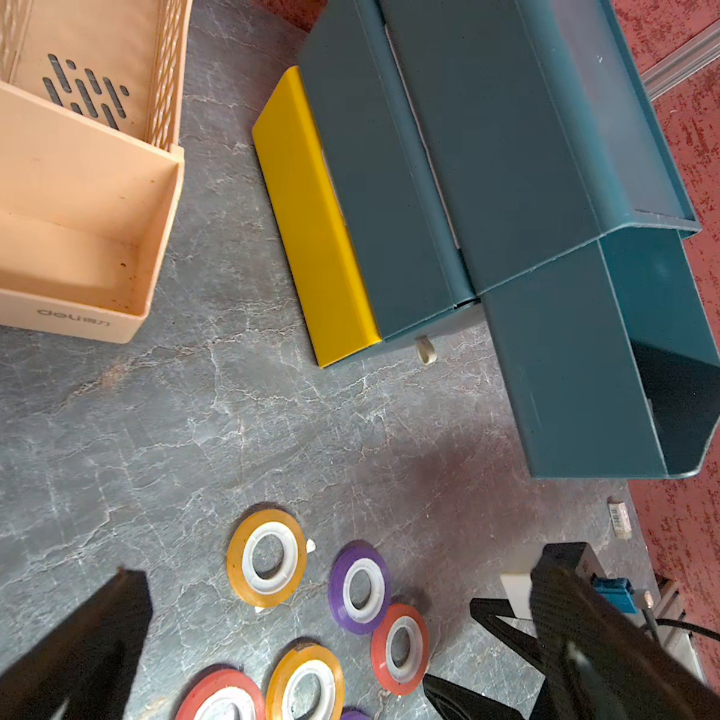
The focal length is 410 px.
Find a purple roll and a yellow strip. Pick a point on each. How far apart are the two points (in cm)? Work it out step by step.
Purple roll: pixel (360, 558), depth ≈ 30.3 cm
Yellow strip: pixel (312, 226), depth ≈ 29.8 cm
Difference in the image plane ≈ 23.4 cm
Depth difference = 30.3 - 29.8 = 0.5 cm
Distance = √(difference in the image plane² + depth difference²) = √(23.4² + 0.5²) = 23.4 cm
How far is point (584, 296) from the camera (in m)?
0.18
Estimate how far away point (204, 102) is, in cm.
33.4
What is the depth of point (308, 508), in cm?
29.6
